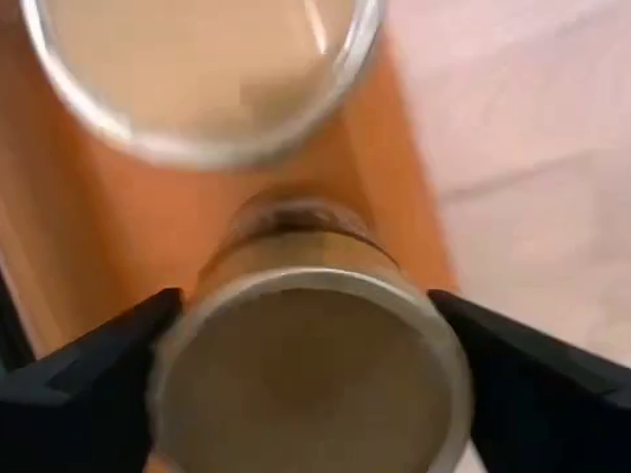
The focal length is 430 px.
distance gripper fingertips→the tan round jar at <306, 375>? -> About 32 millimeters.
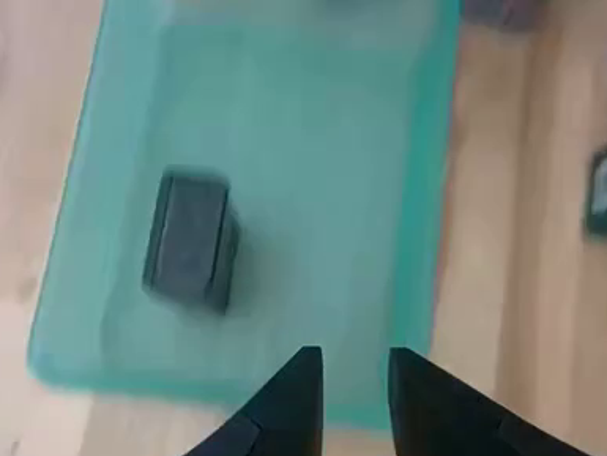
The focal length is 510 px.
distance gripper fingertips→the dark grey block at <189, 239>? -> About 139 millimeters.
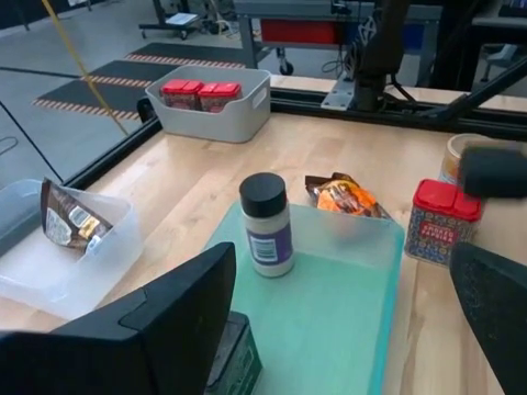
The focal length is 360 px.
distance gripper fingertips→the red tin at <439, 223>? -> About 283 millimeters.
